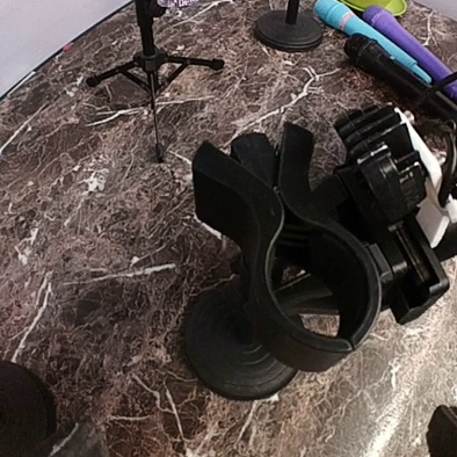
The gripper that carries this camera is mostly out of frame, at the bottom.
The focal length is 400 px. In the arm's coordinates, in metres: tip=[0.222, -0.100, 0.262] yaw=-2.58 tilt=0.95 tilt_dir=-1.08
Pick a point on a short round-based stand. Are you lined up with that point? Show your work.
Short round-based stand: pixel (226, 356)
Going straight down, the gripper lands at: (241, 439)
Gap right in the picture ≈ -0.014 m
Gap up in the picture ≈ 0.071 m
Picture right, in the arm's axes = (cos(yaw), sin(yaw)) = (cos(-2.58), sin(-2.58)) = (-0.846, -0.533)
Picture up, in the arm's axes = (-sin(yaw), cos(yaw)) = (0.533, -0.846)
Move = gap right × picture right + gap up × picture up = -0.014 × (-0.846, -0.533) + 0.071 × (0.533, -0.846) = (0.050, -0.053) m
Goal = tip + move = (0.222, -0.100) + (0.050, -0.053) = (0.272, -0.153) m
Distance to move = √(0.050² + (-0.053)²) = 0.073 m
Lined up (within 0.02 m)? 0.073 ≥ 0.02, so no
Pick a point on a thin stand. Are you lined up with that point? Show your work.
Thin stand: pixel (149, 60)
Going straight down, the gripper lands at: (241, 439)
Gap right in the picture ≈ -0.113 m
Gap up in the picture ≈ 0.380 m
Picture right, in the arm's axes = (cos(yaw), sin(yaw)) = (cos(-2.58), sin(-2.58)) = (-0.846, -0.533)
Picture up, in the arm's axes = (-sin(yaw), cos(yaw)) = (0.533, -0.846)
Move = gap right × picture right + gap up × picture up = -0.113 × (-0.846, -0.533) + 0.380 × (0.533, -0.846) = (0.298, -0.261) m
Goal = tip + move = (0.222, -0.100) + (0.298, -0.261) = (0.520, -0.361) m
Distance to move = √(0.298² + (-0.261)²) = 0.396 m
Lined up (within 0.02 m)? 0.396 ≥ 0.02, so no
